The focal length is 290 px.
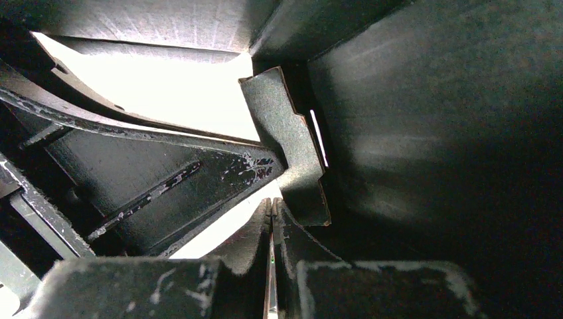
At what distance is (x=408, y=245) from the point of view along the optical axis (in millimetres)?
102

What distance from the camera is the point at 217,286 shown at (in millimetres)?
31

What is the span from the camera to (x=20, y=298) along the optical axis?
0.096 metres

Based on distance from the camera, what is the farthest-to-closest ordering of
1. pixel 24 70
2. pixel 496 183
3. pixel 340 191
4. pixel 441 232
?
1. pixel 340 191
2. pixel 24 70
3. pixel 441 232
4. pixel 496 183

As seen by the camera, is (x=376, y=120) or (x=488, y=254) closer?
(x=488, y=254)

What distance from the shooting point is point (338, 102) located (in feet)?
0.384

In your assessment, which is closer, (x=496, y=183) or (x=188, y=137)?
(x=496, y=183)

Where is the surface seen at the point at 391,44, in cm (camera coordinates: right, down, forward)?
(3.0, -3.2, 7.8)

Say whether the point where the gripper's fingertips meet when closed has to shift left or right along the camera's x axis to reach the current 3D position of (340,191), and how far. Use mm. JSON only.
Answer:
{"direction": "right", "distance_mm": 33}

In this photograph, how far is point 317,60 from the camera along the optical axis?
12.2 centimetres

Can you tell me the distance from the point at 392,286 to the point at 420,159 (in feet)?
0.193

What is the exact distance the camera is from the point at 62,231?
0.103 meters

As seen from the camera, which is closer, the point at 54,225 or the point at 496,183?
the point at 496,183

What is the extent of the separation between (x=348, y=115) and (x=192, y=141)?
6.4 cm

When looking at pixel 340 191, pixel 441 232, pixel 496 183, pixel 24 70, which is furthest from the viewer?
pixel 340 191

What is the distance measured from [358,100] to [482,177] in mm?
49

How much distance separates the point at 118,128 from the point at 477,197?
116 millimetres

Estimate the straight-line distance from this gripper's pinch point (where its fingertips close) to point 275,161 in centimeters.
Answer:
2.7

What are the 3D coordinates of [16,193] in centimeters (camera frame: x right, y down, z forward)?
(-9.2, 1.1, 9.8)

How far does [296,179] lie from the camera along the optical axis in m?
0.139

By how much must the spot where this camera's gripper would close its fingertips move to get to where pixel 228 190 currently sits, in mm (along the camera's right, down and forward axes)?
(-20, -8, -21)

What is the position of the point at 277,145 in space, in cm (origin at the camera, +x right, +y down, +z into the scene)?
(-0.2, -0.7, 13.7)

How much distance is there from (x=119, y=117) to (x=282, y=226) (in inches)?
3.15

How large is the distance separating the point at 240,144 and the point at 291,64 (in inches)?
1.66

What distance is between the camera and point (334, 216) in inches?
5.58

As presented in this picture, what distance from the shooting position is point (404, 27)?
0.235 ft

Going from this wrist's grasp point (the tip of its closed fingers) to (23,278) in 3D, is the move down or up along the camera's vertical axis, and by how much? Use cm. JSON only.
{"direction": "down", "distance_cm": 1.9}
